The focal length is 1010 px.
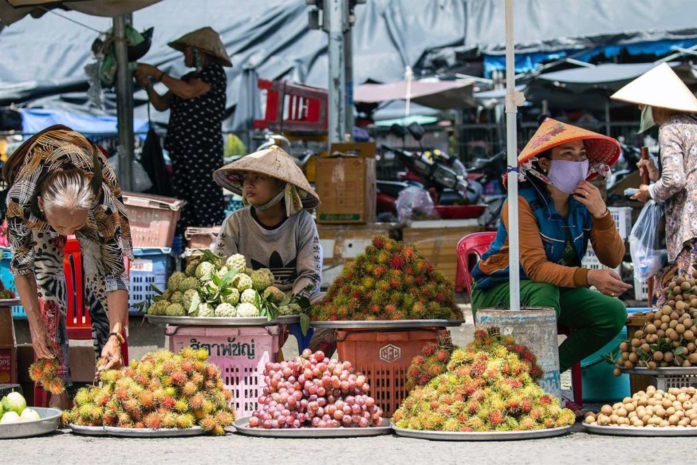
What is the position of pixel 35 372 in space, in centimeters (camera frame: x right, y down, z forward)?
(-147, 65, 474)

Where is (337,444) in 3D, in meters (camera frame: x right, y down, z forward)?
(-0.04, 0.88, 4.19)

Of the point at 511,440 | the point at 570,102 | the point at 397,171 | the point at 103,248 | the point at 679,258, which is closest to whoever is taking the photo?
the point at 511,440

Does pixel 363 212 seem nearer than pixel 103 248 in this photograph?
No

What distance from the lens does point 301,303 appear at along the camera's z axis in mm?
4957

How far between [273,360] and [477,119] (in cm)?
1348

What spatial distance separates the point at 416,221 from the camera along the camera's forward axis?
359 inches

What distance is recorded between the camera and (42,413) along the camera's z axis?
4637 mm

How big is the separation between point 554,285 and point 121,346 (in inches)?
84.7

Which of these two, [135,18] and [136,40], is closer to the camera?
[136,40]

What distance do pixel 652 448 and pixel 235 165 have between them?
253 centimetres

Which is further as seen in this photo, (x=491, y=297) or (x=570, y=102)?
(x=570, y=102)

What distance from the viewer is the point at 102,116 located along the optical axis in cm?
1564

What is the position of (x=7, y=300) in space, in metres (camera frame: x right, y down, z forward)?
(-1.75, 0.35, 5.18)

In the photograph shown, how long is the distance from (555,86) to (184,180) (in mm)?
7772

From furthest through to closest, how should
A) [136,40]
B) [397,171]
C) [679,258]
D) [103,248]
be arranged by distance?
[397,171], [136,40], [679,258], [103,248]

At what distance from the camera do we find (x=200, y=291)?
189 inches

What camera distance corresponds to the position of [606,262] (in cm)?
502

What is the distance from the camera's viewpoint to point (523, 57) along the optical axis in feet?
51.0

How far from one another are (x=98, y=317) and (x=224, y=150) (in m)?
10.6

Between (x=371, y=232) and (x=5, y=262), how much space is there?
123 inches

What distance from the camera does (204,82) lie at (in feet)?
26.7

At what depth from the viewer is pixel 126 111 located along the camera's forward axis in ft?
28.0
